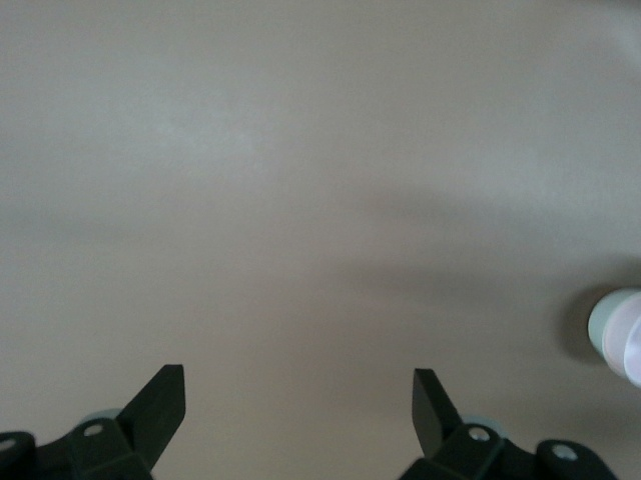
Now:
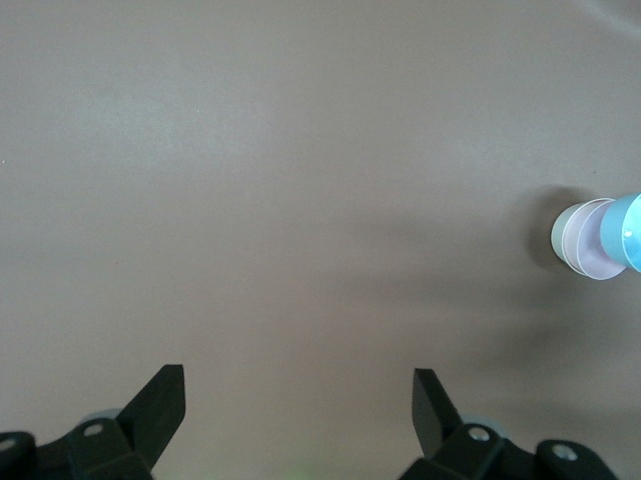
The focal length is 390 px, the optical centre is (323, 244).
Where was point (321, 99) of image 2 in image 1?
[327, 165]
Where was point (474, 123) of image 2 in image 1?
[504, 197]
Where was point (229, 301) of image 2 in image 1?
[215, 383]
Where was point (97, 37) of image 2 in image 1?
[77, 88]
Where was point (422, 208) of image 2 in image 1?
[439, 291]
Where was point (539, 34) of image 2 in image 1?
[587, 98]
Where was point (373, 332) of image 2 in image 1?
[375, 425]
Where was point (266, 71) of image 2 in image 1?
[266, 131]
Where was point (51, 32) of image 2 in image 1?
[26, 82]
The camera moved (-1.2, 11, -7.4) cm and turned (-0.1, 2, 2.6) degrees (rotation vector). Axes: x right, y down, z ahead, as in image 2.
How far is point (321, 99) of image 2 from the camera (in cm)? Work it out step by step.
In image 1: (327, 165)
Lens distortion: small
Corrected for the turn = (327, 165) rotated by (0.1, -2, -2.6) degrees = (310, 164)
Shift in y = 164 − 99 = 65 px
Pixels from centre = 164 − 244 = -80 px
Depth = (focal length × move down − pixels from centre × move ahead) ÷ shift = (390 × 11 − (-80) × (-7.4)) ÷ 65 = (4290 − 592) ÷ 65 = 3698 ÷ 65 = 56.9 cm
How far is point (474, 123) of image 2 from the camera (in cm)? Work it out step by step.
In image 1: (504, 197)
Lens distortion: small
Corrected for the turn = (504, 197) rotated by (0.1, -2, -2.6) degrees = (485, 189)
Shift in y = 189 − 123 = 66 px
Pixels from centre = 189 − 244 = -55 px
Depth = (focal length × move down − pixels from centre × move ahead) ÷ shift = (390 × 11 − (-55) × (-7.4)) ÷ 66 = (4290 − 407) ÷ 66 = 3883 ÷ 66 = 58.8 cm
